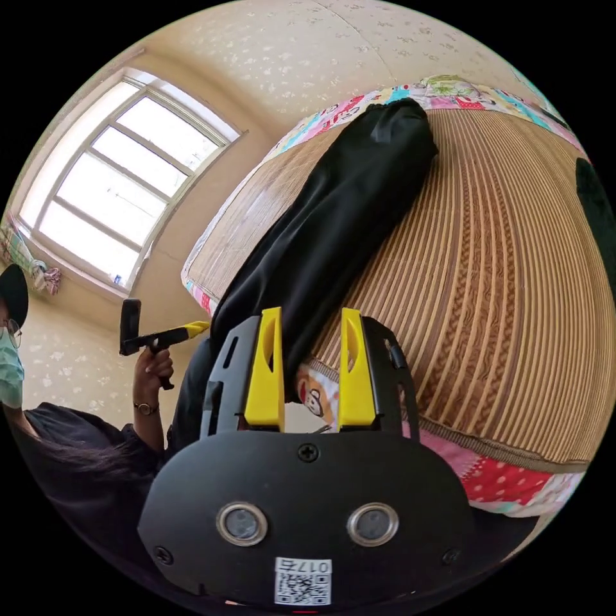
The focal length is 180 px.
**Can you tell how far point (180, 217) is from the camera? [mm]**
about 1116 millimeters

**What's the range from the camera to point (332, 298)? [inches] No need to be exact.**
about 7 inches

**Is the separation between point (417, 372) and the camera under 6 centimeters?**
nope

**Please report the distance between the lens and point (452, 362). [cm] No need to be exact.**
about 10 centimeters

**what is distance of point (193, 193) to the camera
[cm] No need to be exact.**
about 111 centimeters

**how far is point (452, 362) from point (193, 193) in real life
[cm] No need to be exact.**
about 179 centimeters

